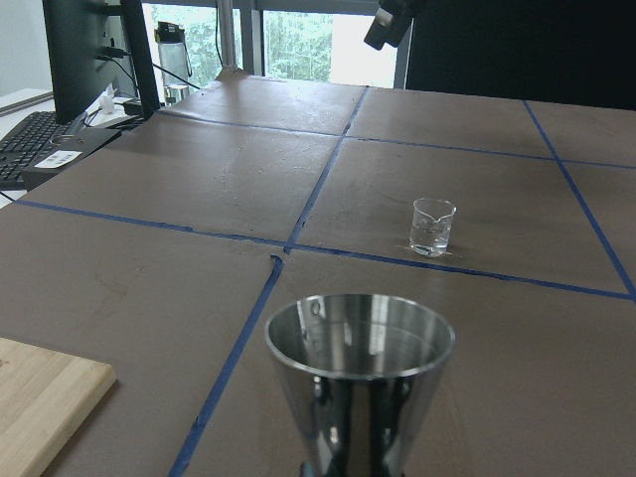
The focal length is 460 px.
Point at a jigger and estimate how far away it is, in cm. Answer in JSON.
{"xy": [345, 412], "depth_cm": 18.3}
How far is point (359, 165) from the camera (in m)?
0.79
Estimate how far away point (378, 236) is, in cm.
60.1
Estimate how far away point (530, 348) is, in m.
0.44
